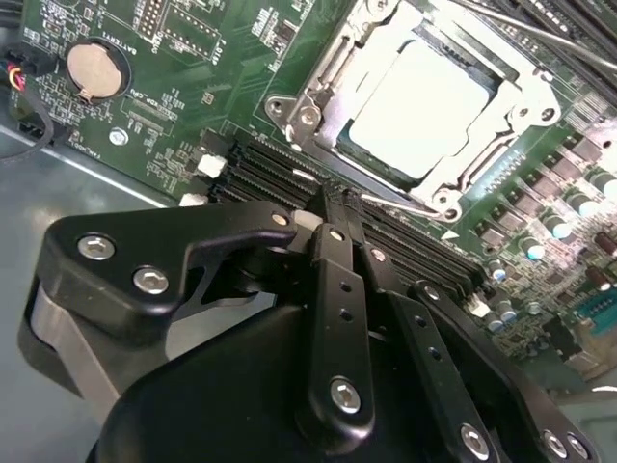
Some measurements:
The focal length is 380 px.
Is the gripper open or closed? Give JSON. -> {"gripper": "closed or nearly closed"}
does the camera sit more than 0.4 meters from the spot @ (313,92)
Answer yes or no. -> No.
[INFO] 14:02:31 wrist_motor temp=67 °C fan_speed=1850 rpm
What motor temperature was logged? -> The logged wrist motor temperature was 67 °C.
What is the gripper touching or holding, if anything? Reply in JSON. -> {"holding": null, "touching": "unclear; fingertips are over the black memory slots"}
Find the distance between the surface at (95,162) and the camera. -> Estimated at 0.170 meters.
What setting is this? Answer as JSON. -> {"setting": "green circuit board in a grey metal case"}
